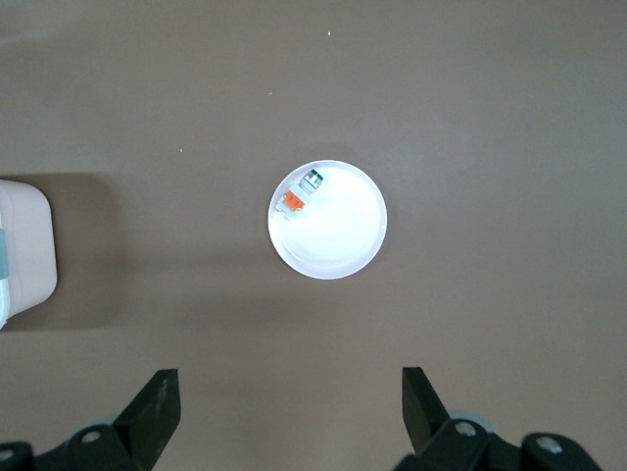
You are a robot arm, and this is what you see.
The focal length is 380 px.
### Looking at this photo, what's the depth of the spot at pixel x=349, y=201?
Looks like 60.2 centimeters.

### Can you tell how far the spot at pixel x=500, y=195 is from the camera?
The camera is 59.6 centimeters from the spot at pixel x=500, y=195.

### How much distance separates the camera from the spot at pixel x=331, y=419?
It's 63.1 centimeters away.

